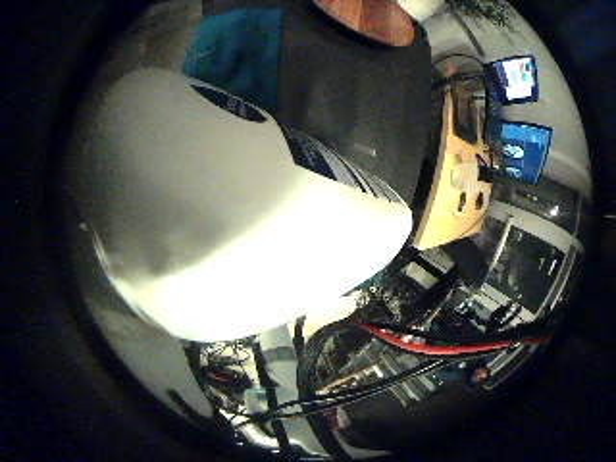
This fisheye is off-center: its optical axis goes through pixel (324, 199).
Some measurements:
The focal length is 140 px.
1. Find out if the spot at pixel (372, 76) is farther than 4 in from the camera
yes
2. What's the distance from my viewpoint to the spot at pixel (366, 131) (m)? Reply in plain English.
From where the picture was taken, the spot at pixel (366, 131) is about 0.238 m away.
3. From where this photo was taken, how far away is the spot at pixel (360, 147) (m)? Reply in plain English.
The camera sees the spot at pixel (360, 147) at a depth of 0.241 m.
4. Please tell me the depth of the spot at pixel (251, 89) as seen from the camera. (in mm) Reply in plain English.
From the lens, the spot at pixel (251, 89) is about 149 mm away.
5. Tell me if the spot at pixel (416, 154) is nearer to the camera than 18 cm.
no
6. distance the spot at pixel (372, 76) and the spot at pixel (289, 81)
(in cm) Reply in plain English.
The distance of the spot at pixel (372, 76) from the spot at pixel (289, 81) is about 15.6 cm.
